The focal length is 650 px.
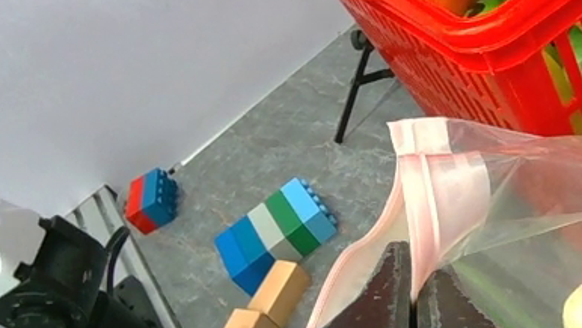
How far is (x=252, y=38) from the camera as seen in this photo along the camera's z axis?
34.82 inches

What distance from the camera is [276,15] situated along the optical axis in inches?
34.82

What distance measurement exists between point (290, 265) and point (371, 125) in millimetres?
190

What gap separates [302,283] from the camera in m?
0.56

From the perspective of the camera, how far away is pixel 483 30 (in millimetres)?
256

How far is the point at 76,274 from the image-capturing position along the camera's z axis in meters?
0.54

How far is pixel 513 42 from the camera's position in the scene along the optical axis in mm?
258

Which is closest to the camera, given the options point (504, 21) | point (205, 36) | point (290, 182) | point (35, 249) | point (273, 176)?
point (504, 21)

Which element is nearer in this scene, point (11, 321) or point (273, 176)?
point (11, 321)

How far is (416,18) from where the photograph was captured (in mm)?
291

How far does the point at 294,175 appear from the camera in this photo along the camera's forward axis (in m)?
0.69

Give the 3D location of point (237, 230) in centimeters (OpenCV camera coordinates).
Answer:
(-4.5, 6.2, 61.5)

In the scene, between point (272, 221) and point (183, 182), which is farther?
point (183, 182)

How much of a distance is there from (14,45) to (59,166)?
153mm

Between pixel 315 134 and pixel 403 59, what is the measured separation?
0.830 ft

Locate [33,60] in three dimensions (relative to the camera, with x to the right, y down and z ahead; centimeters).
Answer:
(-27.9, -11.5, 80.1)

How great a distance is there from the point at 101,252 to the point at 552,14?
435 millimetres

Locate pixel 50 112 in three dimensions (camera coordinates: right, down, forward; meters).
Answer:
(-0.272, -0.060, 0.830)

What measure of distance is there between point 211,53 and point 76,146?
19.9 centimetres

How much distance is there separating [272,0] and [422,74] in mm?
474

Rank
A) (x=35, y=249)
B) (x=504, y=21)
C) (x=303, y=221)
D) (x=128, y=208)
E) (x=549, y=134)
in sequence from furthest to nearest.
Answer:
(x=128, y=208), (x=303, y=221), (x=35, y=249), (x=549, y=134), (x=504, y=21)

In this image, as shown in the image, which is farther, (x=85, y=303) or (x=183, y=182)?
(x=183, y=182)

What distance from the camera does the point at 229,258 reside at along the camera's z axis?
596 mm
